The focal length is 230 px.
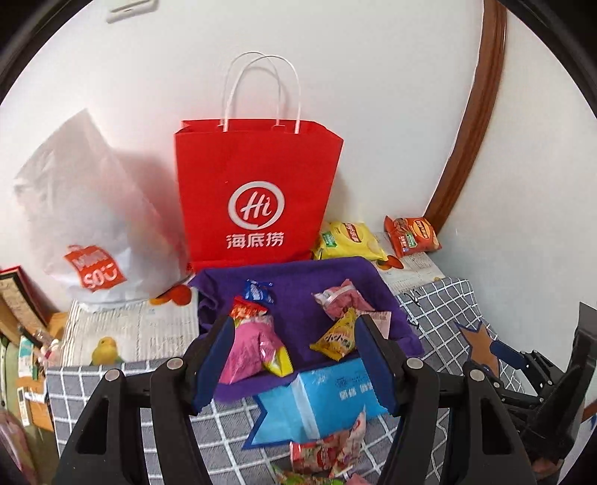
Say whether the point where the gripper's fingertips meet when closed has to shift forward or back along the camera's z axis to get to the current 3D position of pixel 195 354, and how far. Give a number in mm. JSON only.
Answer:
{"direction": "back", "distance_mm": 53}

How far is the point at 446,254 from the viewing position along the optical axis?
24.87 inches

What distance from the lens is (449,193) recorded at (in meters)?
0.562

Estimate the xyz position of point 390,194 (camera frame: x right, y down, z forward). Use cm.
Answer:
(25.3, -16.9, 55.2)

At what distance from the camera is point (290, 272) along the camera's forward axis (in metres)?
0.428

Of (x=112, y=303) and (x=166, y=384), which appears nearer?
(x=166, y=384)

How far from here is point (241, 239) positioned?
1.207 feet

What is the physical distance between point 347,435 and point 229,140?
1.255 ft

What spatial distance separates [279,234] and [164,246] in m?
0.194

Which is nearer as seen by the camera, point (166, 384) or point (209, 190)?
point (166, 384)

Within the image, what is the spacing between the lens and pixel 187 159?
0.248m

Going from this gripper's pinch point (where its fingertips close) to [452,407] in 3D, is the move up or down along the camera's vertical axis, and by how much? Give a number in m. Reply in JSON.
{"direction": "down", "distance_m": 0.021}

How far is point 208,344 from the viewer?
84 millimetres

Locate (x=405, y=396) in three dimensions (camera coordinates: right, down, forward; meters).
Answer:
(0.037, 0.046, 0.060)

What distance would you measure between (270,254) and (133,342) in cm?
28.5

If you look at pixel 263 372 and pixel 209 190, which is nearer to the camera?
pixel 263 372

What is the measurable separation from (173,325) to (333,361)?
0.254 m

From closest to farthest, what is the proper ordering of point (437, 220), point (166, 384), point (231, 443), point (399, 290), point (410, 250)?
1. point (166, 384)
2. point (231, 443)
3. point (399, 290)
4. point (410, 250)
5. point (437, 220)

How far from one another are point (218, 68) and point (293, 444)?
51.3 centimetres

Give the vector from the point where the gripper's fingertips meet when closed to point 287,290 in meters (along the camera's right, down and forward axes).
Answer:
(-0.011, 0.022, 0.283)

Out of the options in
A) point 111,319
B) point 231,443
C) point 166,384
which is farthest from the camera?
point 111,319

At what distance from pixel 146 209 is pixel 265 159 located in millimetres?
197

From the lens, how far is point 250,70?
0.260 m

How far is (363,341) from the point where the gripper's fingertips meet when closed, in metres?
0.046

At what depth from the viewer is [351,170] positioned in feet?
1.530

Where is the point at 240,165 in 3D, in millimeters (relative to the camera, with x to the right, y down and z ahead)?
(-70, -123, 280)

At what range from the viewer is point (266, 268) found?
41.2 cm
